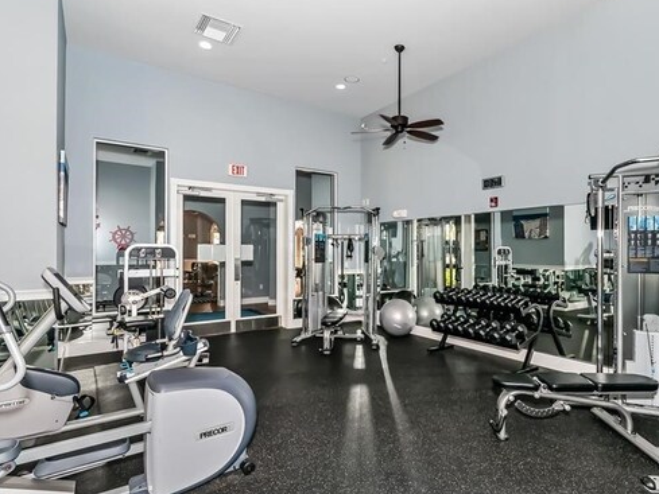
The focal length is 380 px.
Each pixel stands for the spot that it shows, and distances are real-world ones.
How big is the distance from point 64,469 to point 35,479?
12cm

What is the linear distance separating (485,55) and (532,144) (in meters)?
1.41

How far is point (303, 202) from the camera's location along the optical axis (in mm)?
6884

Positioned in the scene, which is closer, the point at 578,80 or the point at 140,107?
the point at 578,80

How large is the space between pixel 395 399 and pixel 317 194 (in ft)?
14.8

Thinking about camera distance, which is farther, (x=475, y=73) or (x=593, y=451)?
(x=475, y=73)

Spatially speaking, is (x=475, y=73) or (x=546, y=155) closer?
(x=546, y=155)

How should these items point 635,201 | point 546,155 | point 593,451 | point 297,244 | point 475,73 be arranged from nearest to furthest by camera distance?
point 593,451, point 635,201, point 546,155, point 475,73, point 297,244

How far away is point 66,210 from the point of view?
4544 mm

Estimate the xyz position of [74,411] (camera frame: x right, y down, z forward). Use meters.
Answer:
(-1.91, 1.24, 3.09)

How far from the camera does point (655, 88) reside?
10.3 feet

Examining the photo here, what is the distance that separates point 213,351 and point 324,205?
10.7 ft

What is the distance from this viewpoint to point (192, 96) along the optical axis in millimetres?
5717

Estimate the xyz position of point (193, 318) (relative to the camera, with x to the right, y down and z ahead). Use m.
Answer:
(-2.03, 1.08, 6.01)

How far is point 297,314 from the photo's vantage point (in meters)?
6.51

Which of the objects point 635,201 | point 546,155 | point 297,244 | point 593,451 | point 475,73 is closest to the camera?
point 593,451

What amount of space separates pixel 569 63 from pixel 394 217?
3237 millimetres

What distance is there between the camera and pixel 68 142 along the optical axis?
4989 millimetres

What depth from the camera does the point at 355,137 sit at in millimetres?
7074

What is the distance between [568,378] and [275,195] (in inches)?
196

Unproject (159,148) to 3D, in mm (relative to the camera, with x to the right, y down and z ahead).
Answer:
(-2331, -1373, 5528)

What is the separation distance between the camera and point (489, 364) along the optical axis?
420cm

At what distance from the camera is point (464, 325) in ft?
14.3
